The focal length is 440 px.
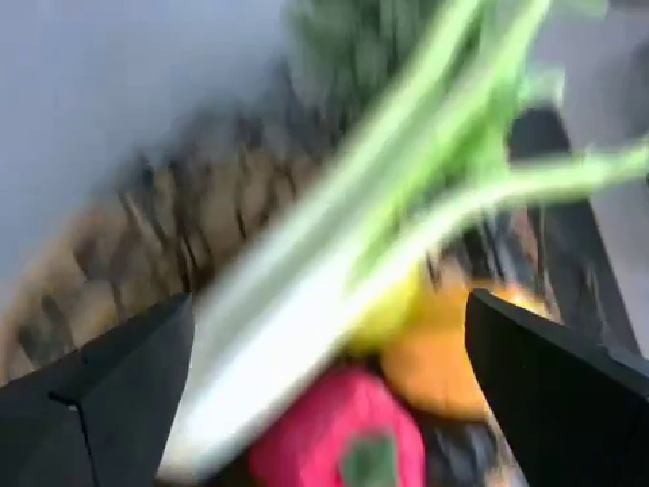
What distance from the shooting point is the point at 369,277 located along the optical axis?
19.2 cm

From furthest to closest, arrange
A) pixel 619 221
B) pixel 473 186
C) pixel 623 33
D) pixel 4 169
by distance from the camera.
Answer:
pixel 623 33 > pixel 619 221 > pixel 4 169 > pixel 473 186

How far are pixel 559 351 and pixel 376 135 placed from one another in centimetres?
12.7

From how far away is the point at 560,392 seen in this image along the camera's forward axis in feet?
0.26

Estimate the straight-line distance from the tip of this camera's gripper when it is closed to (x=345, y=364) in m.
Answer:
0.11

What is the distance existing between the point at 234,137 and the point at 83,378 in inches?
5.83

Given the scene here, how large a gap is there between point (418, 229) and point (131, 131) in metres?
0.18

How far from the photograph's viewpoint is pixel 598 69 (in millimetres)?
2115

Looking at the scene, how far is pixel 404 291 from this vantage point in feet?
0.75

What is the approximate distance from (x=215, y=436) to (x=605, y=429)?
0.524ft

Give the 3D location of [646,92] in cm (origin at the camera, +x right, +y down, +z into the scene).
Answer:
(161.4, -75.7, 228.3)

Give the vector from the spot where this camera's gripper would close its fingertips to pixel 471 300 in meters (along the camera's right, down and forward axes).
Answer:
(0.034, -0.003, 0.006)

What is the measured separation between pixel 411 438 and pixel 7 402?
0.580 ft

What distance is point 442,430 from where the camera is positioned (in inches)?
9.28

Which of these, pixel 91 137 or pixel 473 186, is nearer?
pixel 473 186

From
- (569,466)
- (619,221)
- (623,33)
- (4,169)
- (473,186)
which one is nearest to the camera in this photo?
(569,466)

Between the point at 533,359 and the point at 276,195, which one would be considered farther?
the point at 276,195

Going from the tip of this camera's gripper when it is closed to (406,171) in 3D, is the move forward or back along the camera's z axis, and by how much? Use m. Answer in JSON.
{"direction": "forward", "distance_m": 0.073}

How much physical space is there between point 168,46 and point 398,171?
18.7cm

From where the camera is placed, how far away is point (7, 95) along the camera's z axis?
0.23m

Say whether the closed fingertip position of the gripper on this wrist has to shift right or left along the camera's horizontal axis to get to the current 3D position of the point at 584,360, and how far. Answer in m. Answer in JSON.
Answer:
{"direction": "right", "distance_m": 0.039}

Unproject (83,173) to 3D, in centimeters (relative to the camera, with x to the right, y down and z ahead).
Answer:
(-13.6, -3.9, 23.8)

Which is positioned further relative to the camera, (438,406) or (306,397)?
(438,406)

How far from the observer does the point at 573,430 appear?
0.08m

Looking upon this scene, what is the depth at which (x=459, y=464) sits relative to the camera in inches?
9.14

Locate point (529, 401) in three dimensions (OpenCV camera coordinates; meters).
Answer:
(0.040, 0.031, 0.089)

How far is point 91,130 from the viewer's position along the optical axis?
0.24 m
